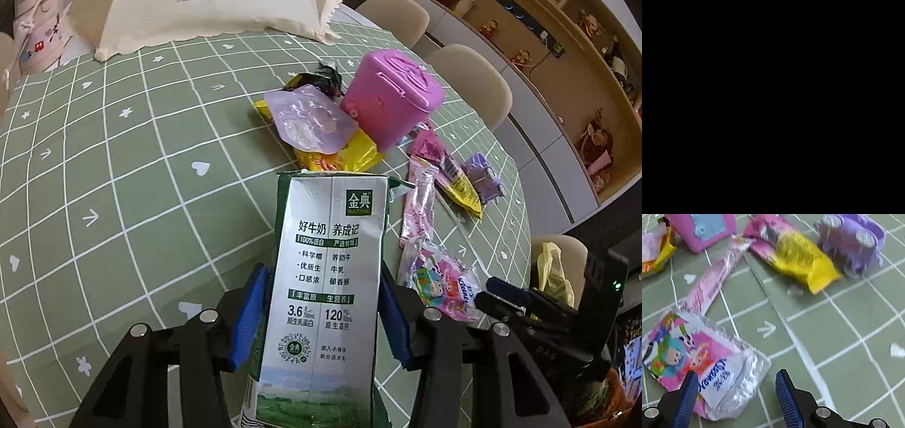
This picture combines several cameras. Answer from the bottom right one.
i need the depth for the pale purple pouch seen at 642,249 224mm
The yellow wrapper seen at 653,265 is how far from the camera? 211mm
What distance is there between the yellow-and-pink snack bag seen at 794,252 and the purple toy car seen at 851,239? 56mm
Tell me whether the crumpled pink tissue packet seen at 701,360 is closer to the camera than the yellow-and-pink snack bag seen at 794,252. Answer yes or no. yes
